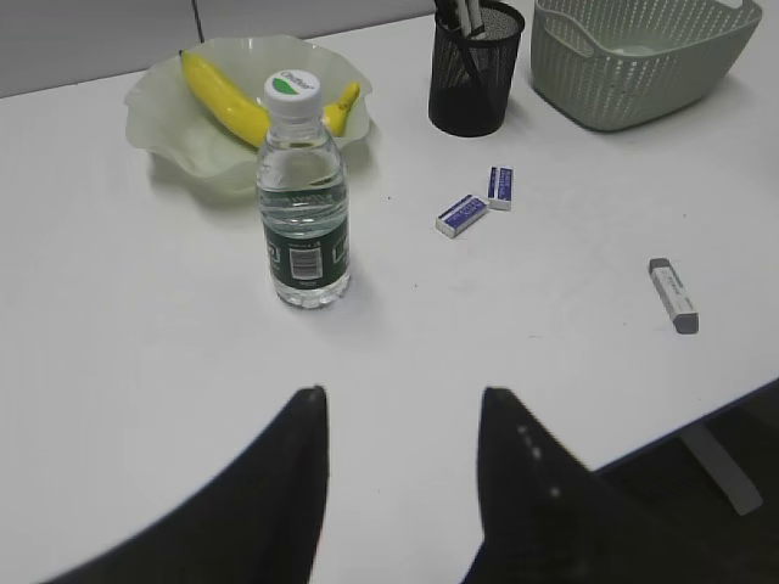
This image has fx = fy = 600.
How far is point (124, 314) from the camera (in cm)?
43.2
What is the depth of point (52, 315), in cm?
43.0
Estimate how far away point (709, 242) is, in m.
0.499
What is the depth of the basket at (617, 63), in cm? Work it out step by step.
Physical size ≈ 19.2 cm
Edges: (532, 65), (730, 65)
Apparent size = 730 − 532 = 198 px
Distance = focal length × physical size ÷ apparent size = 600 × 19.2 ÷ 198 = 58.2 cm
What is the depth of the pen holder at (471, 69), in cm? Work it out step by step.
Physical size ≈ 7.4 cm
Edges: (432, 65), (512, 71)
Apparent size = √((512 − 432)² + (71 − 65)²) = 80 px
Distance = focal length × physical size ÷ apparent size = 600 × 7.4 ÷ 80 = 55.5 cm
